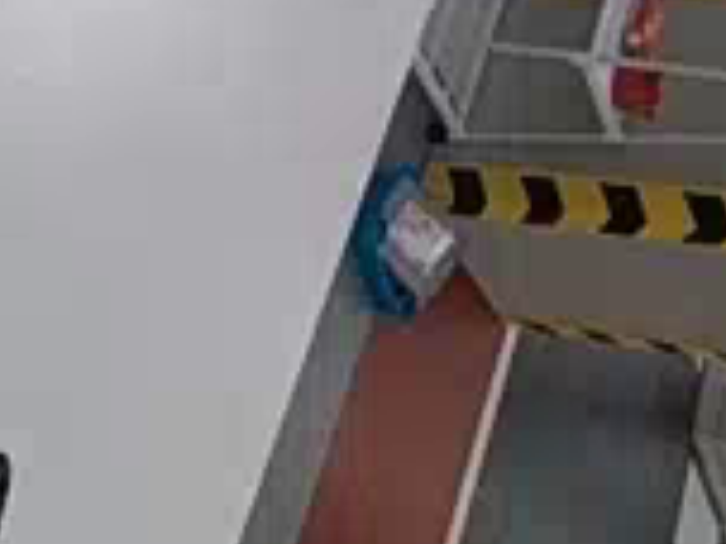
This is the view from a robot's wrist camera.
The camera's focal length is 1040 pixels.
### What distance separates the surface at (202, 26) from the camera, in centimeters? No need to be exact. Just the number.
43

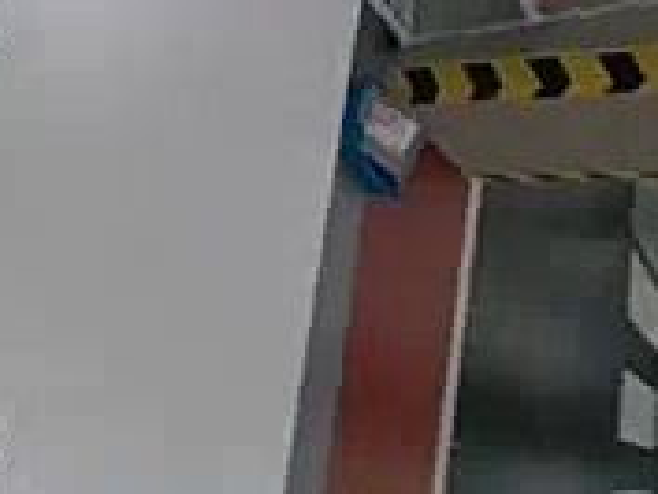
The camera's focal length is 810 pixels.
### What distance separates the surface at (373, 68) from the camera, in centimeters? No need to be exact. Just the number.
241

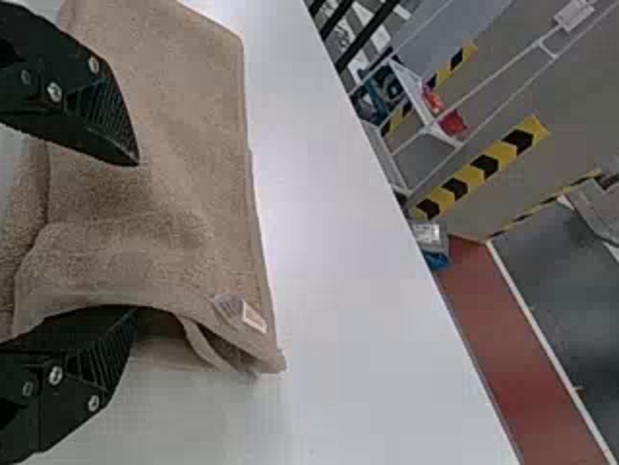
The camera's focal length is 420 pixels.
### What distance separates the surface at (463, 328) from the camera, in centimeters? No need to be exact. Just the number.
218

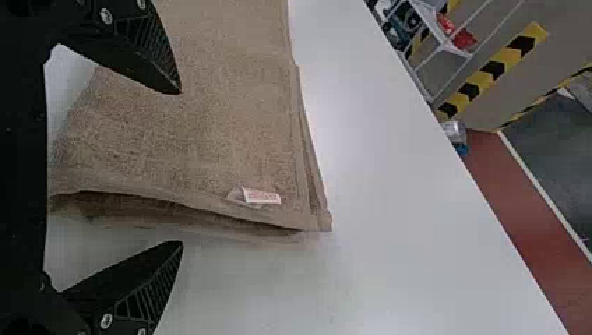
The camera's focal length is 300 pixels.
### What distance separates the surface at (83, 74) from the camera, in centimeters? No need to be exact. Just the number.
24

